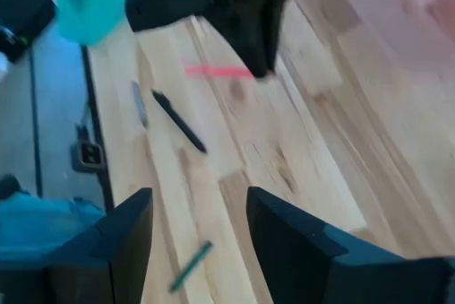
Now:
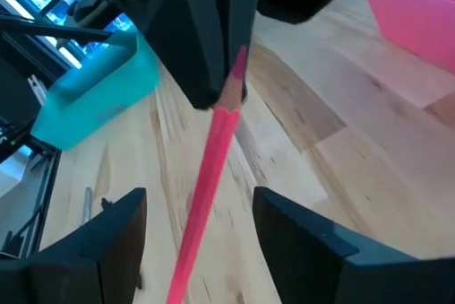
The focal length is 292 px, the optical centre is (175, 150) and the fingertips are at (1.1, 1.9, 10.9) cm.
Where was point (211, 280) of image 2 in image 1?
[258, 143]
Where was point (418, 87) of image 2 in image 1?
out of view
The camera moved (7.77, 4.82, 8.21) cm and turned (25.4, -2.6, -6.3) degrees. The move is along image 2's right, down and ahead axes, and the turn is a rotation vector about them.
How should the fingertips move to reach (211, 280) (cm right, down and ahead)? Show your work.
Same point in image 1: (258, 143)
Lens distortion: small
Without the rotation = (258, 143) rotated by (-25.4, 2.6, 6.3) degrees = (275, 293)
Parallax in x = 275 - 211 = 64 px
Pixels from centre = 275 - 175 = 100 px
Depth = (focal length * move right - pixels from centre * move ahead) / parallax = (292 * 7.77 - 100 * 8.21) / 64 = (2268.84 - 821) / 64 = 1447.84 / 64 = 22.6 cm
Right of the camera = (x - centre x) * depth / focal length = (211 - 175) * 22.6 / 292 = 2.8 cm
Down from the camera = (y - centre y) * depth / focal length = (280 - 150) * 22.6 / 292 = 10.1 cm
Offset = (right, down, depth) - fingertips = (2.8, 10.1, 22.6) - (1.1, 1.9, 10.9) = (1.7, 8.2, 11.7) cm
Between the fingers? no
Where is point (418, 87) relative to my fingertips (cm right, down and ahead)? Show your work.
Same point in image 1: out of view, so can't triangulate
Estimated depth: about 22.3 cm
Right of the camera: about 18.9 cm
Down from the camera: about -4.9 cm
Offset = (right, down, depth) - fingertips = (18.9, -4.9, 22.3) - (1.1, 1.9, 10.9) = (17.8, -6.8, 11.4) cm
Between the fingers? no
